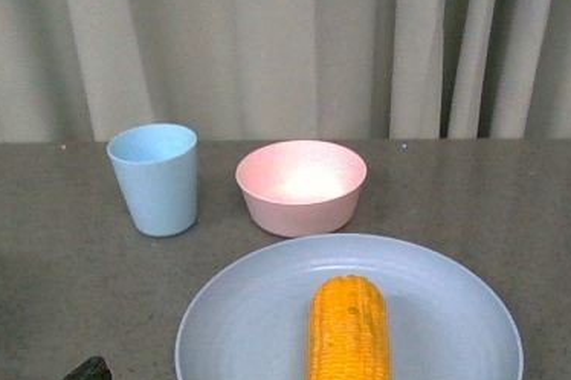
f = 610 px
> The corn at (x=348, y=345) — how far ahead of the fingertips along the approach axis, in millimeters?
195 mm.
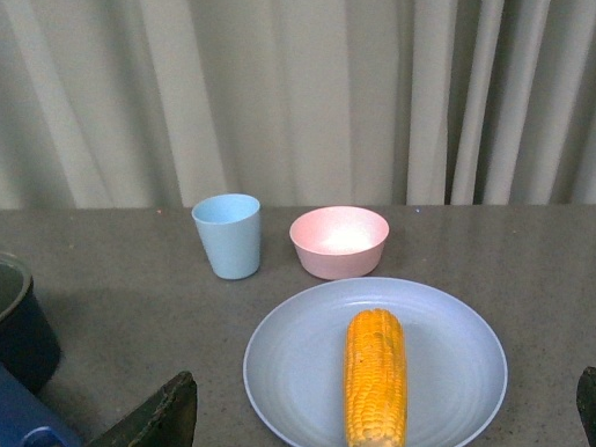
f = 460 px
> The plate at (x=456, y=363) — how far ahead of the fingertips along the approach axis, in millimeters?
247 mm.
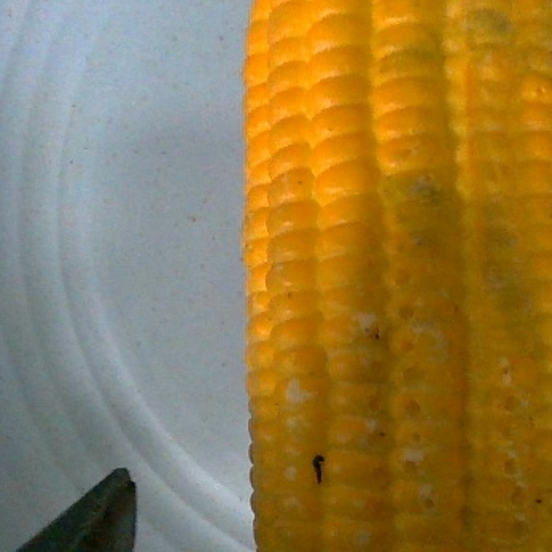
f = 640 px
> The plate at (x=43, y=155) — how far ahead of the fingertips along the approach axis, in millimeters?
62 mm.
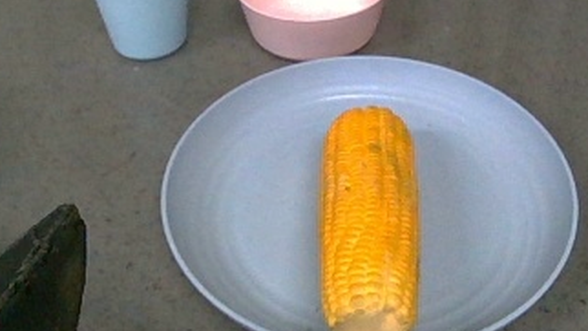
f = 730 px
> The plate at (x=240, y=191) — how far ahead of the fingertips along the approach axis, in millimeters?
253 mm.
